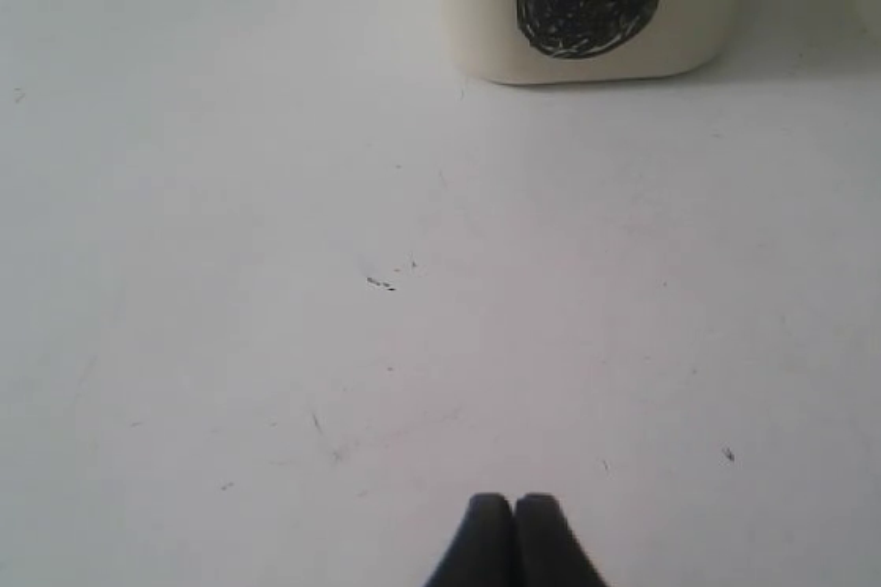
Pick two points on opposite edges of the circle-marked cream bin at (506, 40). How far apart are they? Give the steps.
Physical span ≈ 14.2 cm
Opposite edges: (449, 41), (724, 41)
Span in pixels = 724 − 449 = 275 px
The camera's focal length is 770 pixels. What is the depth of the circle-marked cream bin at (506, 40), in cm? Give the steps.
Depth = focal length × physical span / span in pixels = 770 × 14.2 / 275 = 39.8 cm
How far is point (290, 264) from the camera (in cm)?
32.3
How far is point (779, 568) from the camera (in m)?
0.225
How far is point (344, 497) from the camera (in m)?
0.246
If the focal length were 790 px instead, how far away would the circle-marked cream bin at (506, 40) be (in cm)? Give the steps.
Depth = focal length × physical span / span in pixels = 790 × 14.2 / 275 = 40.8 cm
